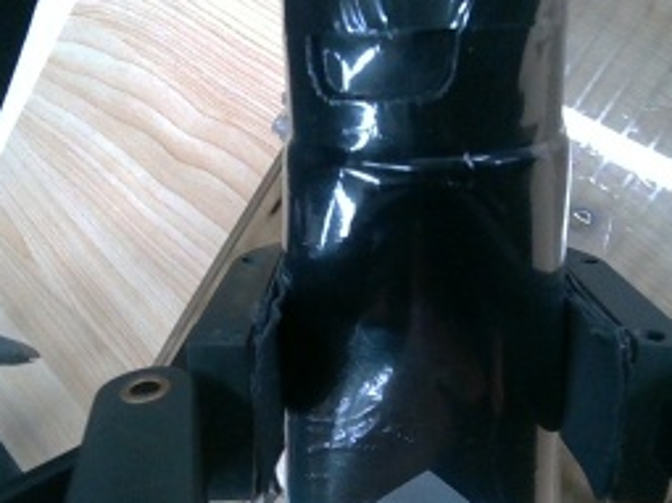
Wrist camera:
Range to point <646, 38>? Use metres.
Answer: 0.198 metres
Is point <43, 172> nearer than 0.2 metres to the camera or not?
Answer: No
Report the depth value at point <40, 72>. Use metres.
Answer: 0.353 metres
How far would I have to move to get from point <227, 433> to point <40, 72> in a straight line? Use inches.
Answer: 13.8 inches
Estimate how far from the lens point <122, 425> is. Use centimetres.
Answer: 6.3 centimetres
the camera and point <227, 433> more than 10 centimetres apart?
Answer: No
